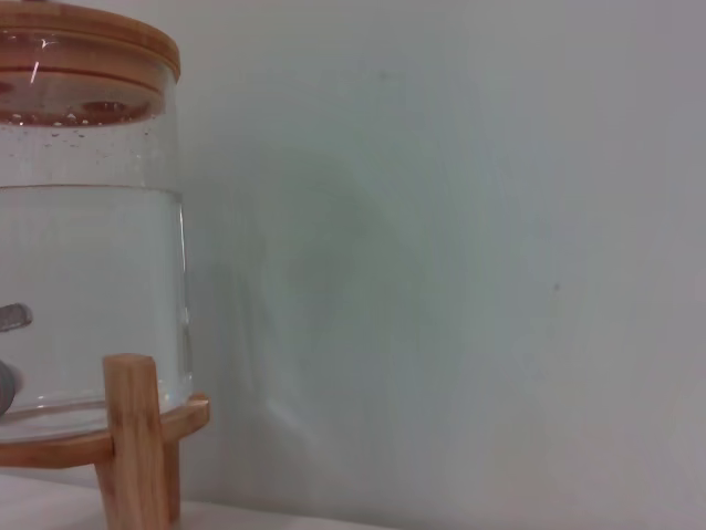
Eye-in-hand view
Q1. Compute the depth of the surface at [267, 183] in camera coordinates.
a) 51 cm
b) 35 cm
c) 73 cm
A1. a)

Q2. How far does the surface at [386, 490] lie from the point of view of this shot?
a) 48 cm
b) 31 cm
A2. a)

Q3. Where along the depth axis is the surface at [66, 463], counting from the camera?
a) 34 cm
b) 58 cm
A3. a)

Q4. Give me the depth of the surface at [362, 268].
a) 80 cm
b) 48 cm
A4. b)

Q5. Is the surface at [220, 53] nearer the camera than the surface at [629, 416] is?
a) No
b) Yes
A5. a)

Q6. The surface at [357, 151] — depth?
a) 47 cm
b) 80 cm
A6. a)

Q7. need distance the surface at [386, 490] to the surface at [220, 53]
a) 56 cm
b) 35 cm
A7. b)

